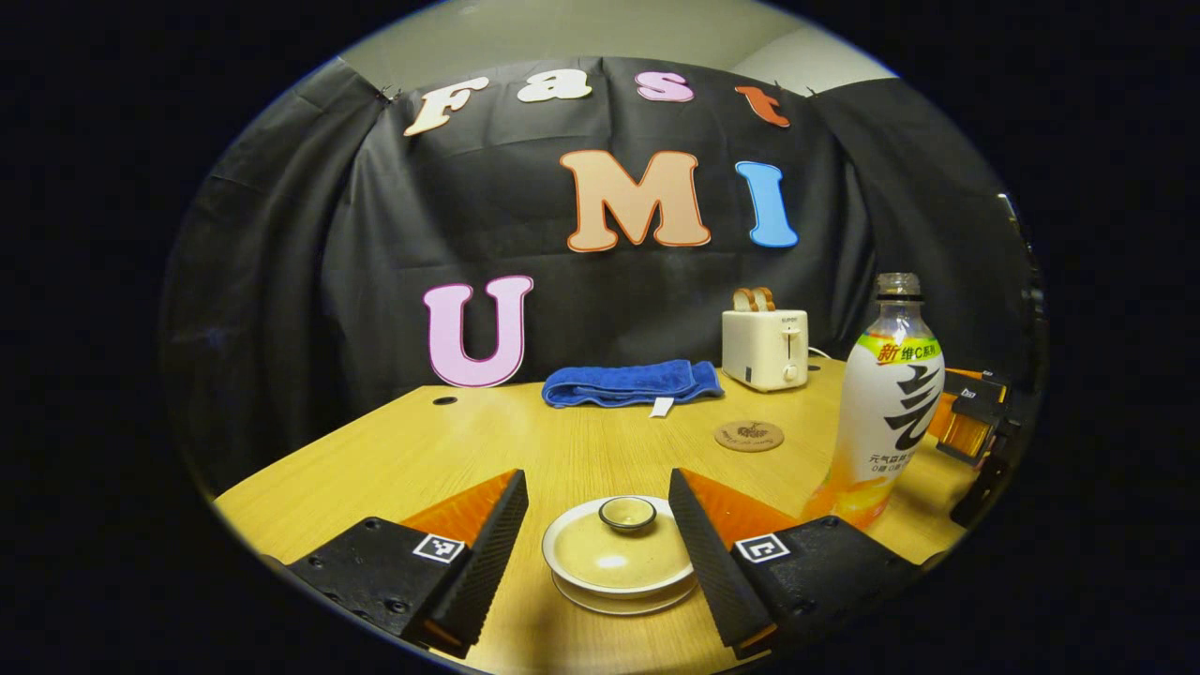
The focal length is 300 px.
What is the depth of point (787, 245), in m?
0.616
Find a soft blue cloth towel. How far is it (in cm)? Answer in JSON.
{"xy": [631, 385], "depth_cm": 53.1}
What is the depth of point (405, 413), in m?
0.456
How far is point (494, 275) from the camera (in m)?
0.659
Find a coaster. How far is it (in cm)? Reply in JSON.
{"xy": [747, 437], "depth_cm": 30.3}
